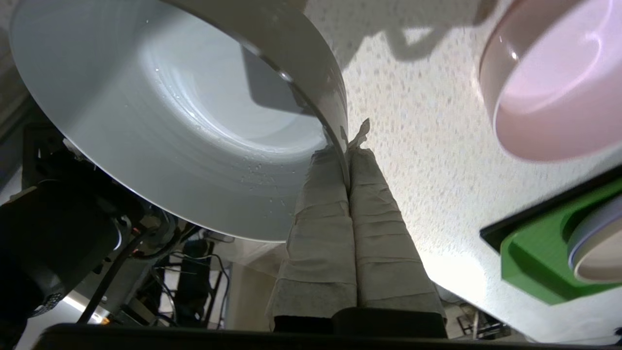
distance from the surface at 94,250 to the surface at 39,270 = 4.0 centimeters
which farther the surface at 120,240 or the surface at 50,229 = the surface at 120,240
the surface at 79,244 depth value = 26.1 centimeters
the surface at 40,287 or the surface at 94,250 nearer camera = the surface at 40,287
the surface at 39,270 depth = 23.6 centimeters
